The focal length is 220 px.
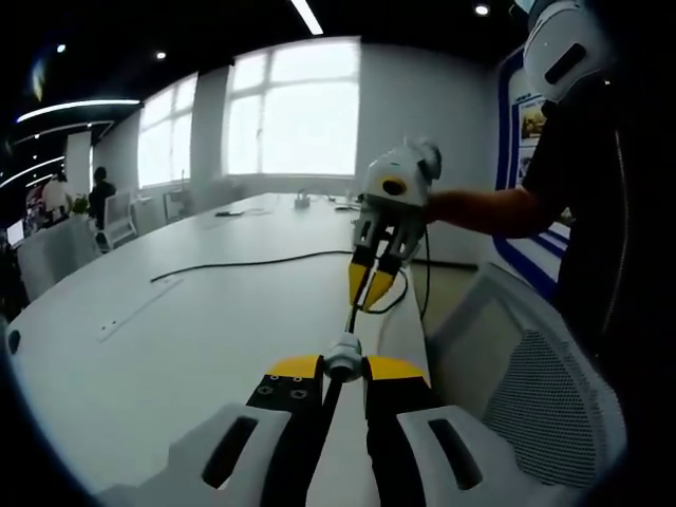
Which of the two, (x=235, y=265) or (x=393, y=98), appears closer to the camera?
(x=235, y=265)

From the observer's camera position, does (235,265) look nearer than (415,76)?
Yes

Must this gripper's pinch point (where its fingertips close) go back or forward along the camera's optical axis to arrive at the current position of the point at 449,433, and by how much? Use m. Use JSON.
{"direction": "back", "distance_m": 0.070}

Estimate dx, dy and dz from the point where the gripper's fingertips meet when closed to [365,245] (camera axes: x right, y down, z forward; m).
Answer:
(0.025, -0.070, 0.149)

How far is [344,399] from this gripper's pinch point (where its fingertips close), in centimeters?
17.4

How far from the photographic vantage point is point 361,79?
1900mm

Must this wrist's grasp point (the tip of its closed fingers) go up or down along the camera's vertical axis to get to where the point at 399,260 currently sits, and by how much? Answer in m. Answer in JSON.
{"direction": "up", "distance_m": 0.053}

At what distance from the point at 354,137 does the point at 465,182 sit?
1.300 metres

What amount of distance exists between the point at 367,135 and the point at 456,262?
1.795 meters

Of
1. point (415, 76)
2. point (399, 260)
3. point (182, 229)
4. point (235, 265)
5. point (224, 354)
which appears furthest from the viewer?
point (415, 76)

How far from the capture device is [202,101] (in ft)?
7.398

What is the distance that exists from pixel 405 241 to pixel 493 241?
2352 mm

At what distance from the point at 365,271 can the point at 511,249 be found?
2.061 meters

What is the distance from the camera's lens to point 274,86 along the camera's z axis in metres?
2.084

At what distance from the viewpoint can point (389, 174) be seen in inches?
8.60

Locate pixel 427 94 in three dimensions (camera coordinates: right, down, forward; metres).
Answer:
(0.916, -1.731, 1.820)

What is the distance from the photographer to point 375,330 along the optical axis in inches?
14.66

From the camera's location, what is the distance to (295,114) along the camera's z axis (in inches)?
86.44

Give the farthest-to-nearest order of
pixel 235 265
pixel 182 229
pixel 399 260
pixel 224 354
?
1. pixel 182 229
2. pixel 235 265
3. pixel 224 354
4. pixel 399 260

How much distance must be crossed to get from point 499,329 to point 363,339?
212 mm

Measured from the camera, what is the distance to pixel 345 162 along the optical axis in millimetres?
2303

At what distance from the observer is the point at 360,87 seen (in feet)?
6.356

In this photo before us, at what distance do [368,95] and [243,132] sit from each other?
1.613m

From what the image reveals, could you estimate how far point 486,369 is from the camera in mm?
217

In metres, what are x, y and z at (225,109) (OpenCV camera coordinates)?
(-1.571, -1.973, 2.242)

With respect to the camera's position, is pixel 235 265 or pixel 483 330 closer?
pixel 483 330

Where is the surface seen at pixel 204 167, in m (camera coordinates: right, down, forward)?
(-1.989, -1.274, 2.613)
